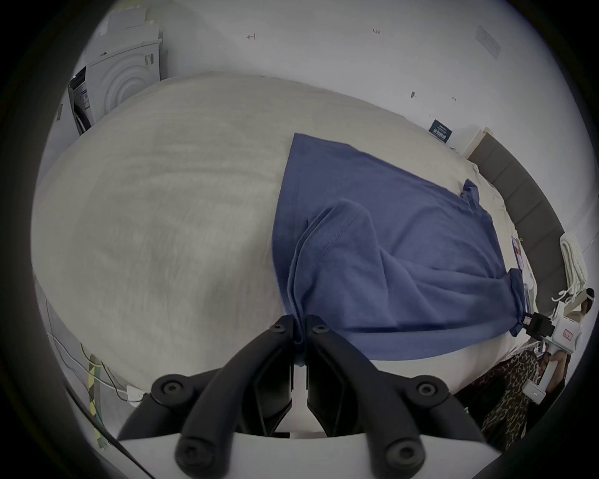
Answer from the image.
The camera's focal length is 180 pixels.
Of the point at <355, 356> and the point at <309, 242>, the one nearer the lens is the point at <355, 356>.
In camera coordinates, the point at <177, 332> has a depth of four inches.
The point at <239, 189> is at a depth of seven inches.
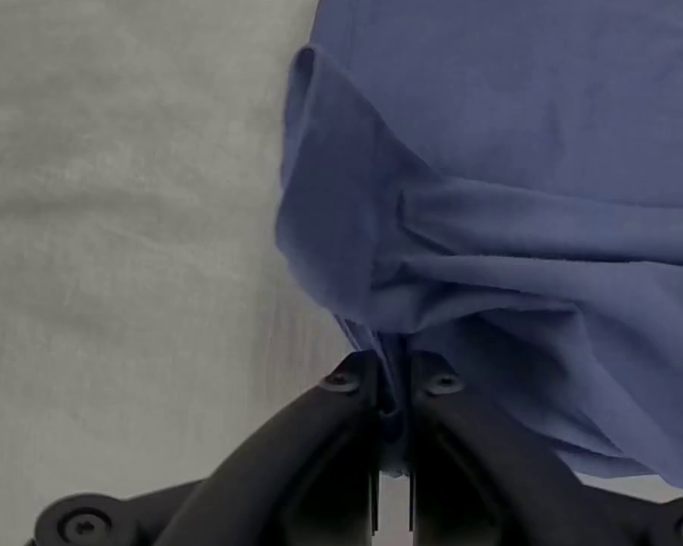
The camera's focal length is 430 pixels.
Of the point at <237, 44> and the point at <437, 153>, the one nearer the lens is the point at <437, 153>.
In camera coordinates, the point at <597, 406> has a depth of five inches.
The point at <181, 300> is at a depth of six inches.
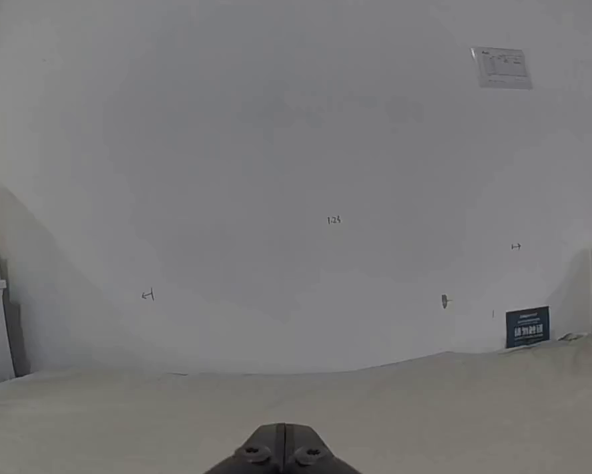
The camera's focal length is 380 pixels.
Of the point at <520, 248> and the point at <179, 411>, the one nearer the lens is the point at <179, 411>.
In camera coordinates, the point at <57, 219> has a depth of forty-nine inches.
The point at <430, 370> is at a depth of thirty-nine inches.
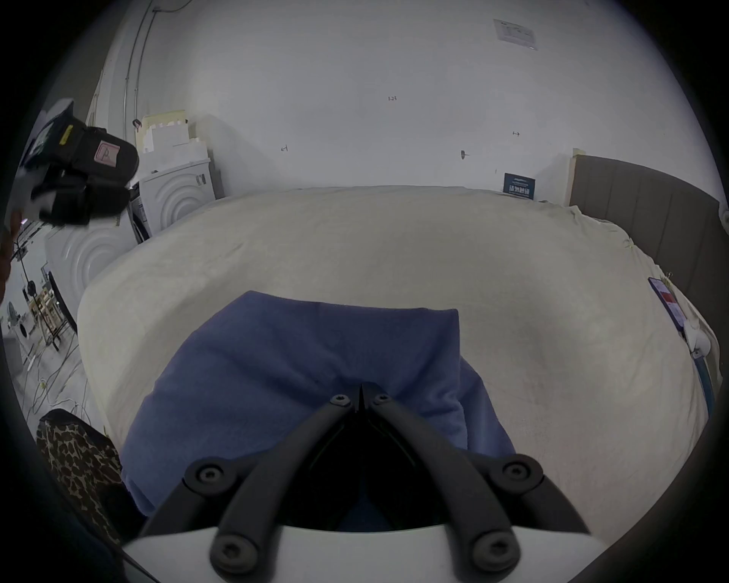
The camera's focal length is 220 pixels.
Of the point at <299, 268> and the point at <261, 141>, the one nearer the lens is the point at <299, 268>.
In camera coordinates, the point at <474, 442> has a depth of four inches.
The point at <401, 376> is at a depth of five inches.
